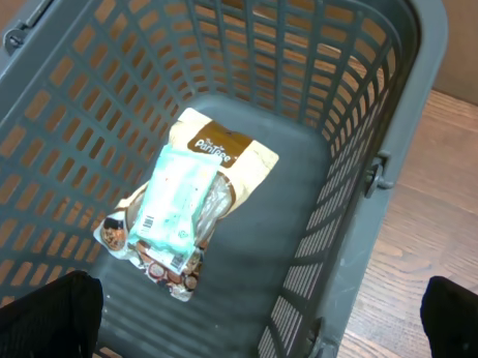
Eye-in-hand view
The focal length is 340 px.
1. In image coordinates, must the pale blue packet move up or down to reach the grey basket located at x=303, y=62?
up
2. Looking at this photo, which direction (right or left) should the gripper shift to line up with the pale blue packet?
left
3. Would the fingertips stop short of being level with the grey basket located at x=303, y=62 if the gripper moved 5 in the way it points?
yes
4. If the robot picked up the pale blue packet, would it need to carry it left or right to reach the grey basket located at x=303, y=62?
right
